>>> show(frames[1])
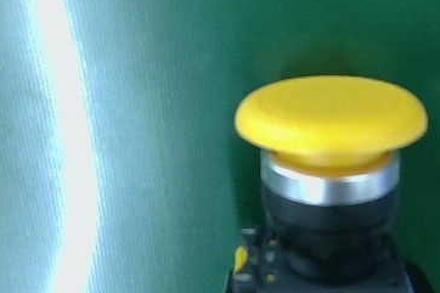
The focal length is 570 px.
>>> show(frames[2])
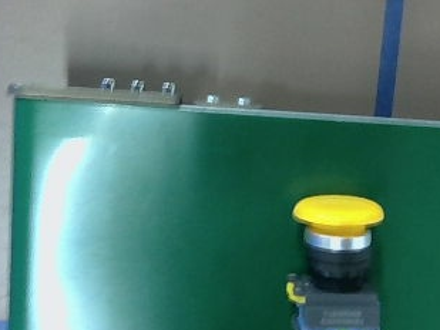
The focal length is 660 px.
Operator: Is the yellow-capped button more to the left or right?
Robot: right
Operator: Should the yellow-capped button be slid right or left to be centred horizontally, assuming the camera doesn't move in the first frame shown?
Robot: left
